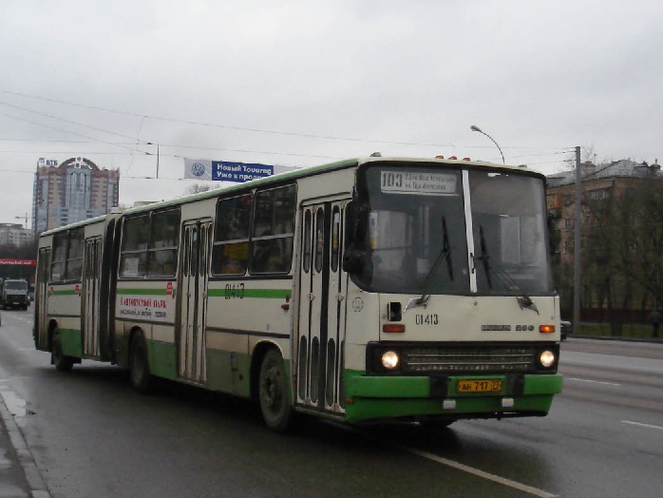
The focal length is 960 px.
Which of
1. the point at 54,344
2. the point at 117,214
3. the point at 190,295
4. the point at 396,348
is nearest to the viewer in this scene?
the point at 396,348

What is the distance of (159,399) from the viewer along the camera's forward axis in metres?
14.8

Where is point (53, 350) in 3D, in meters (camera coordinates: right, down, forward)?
(-5.94, 2.16, 20.41)

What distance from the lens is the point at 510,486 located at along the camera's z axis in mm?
8054

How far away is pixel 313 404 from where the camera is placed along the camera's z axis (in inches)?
387

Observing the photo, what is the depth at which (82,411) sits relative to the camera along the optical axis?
1327cm

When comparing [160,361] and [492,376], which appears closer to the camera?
[492,376]

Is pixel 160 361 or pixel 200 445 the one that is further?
pixel 160 361

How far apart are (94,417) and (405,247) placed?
5.60 m

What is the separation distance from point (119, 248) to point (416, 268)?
870 centimetres

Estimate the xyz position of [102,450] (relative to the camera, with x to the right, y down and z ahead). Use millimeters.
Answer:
(-2409, 2119, 9988)

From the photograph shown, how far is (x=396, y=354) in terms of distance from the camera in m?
9.04

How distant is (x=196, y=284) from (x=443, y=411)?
16.6 ft

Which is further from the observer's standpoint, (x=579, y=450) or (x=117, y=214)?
(x=117, y=214)

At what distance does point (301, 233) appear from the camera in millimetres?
10512

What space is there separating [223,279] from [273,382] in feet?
6.19

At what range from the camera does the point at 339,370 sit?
9409 mm

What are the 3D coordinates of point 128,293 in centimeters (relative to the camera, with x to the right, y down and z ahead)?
(-338, 74, 1593)

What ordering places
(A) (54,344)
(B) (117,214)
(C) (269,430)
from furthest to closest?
(A) (54,344)
(B) (117,214)
(C) (269,430)

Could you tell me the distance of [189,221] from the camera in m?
13.7

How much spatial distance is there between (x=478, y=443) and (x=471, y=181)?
2.89m

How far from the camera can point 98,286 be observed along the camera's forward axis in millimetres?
17384

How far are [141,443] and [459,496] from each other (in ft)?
13.9
